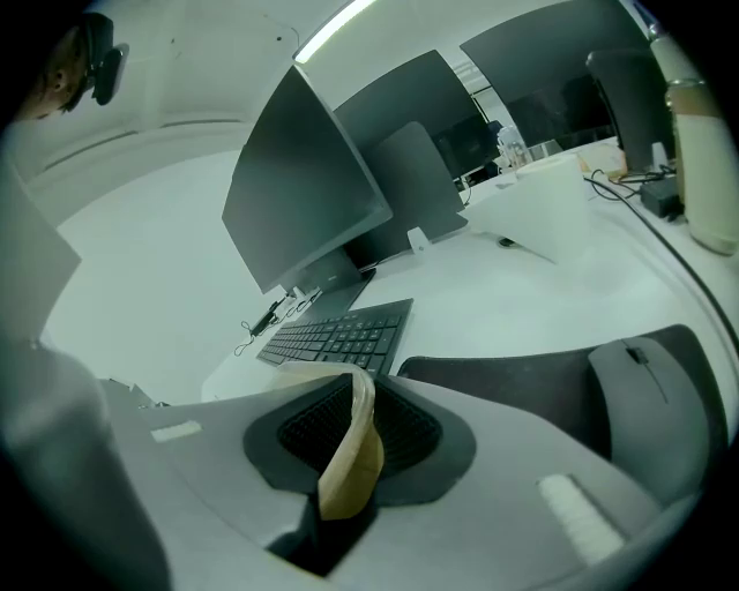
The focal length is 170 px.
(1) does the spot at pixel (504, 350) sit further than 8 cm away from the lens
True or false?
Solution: true
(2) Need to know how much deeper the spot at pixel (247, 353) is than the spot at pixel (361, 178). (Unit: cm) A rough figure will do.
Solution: 30 cm
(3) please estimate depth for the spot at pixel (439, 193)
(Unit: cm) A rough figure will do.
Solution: 31 cm
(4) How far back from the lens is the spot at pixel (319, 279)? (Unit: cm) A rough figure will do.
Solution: 49 cm
